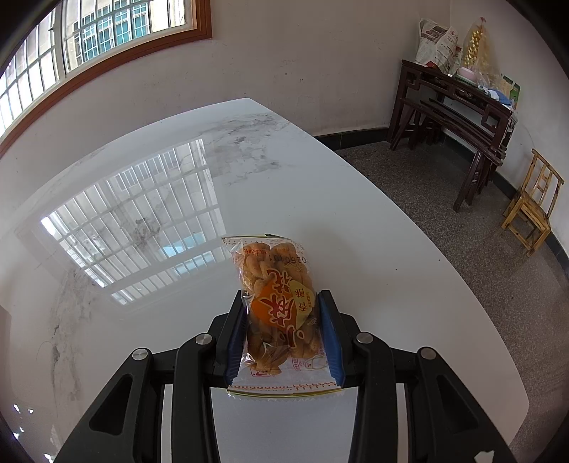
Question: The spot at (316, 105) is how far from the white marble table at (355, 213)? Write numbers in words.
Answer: one hundred twenty-nine centimetres

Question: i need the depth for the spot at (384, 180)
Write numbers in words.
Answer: one hundred thirty centimetres

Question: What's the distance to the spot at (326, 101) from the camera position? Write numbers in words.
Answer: one hundred seventeen centimetres

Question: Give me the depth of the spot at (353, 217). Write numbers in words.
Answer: eighteen centimetres

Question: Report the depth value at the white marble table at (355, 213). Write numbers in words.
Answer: eighteen centimetres

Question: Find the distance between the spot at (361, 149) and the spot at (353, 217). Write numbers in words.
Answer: one hundred sixty-six centimetres

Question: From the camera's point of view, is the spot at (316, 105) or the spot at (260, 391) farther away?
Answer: the spot at (316, 105)

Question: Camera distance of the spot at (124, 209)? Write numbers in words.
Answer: nineteen centimetres

